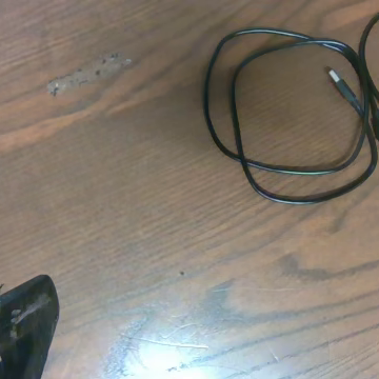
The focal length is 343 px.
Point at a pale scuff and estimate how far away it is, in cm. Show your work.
Position in the image: (83, 72)
Edge pixels: (47, 90), (127, 58)
Span in pixels = sqrt((127 - 47)**2 + (90 - 58)**2) = 86 px
Physical span ~ 8.1 cm
Depth = focal length * physical span / span in pixels = 343 * 8.1 / 86 = 32.3 cm
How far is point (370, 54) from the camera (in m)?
0.333
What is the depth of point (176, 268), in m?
0.297
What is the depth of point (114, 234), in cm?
30.0
